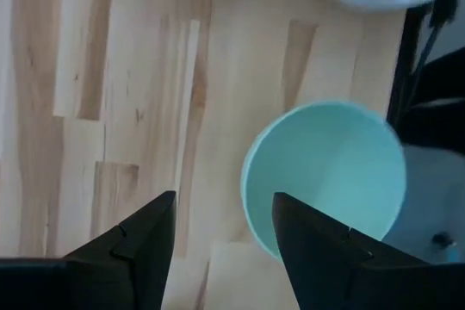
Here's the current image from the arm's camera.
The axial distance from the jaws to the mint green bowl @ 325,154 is 189 mm.
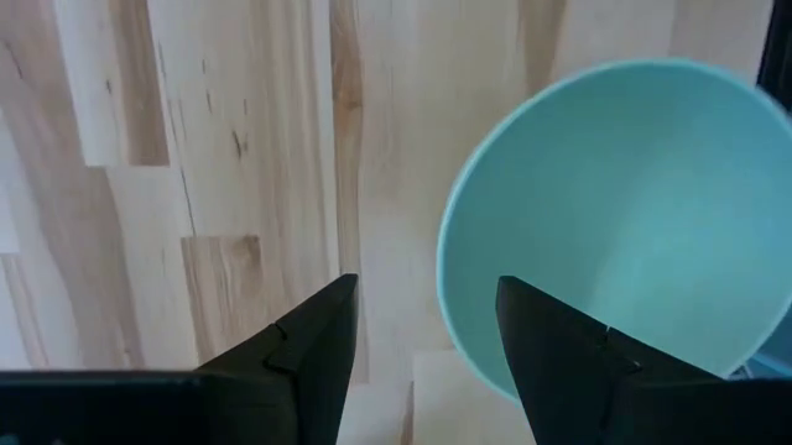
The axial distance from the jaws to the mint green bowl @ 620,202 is 107 mm.
